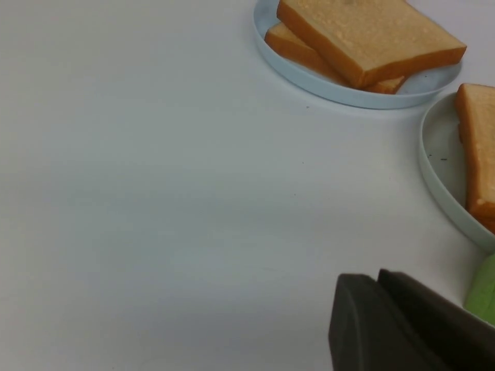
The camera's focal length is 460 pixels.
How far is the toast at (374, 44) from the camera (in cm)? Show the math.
True size ≈ 13.0 cm
Endpoints: (308, 44), (464, 44)
Size in pixels = 464 - 308 = 156 px
Depth = focal length * true size / size in pixels = 460 * 13.0 / 156 = 38.3 cm
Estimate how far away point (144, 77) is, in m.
0.368
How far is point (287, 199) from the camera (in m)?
0.297
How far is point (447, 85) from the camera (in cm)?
37.1
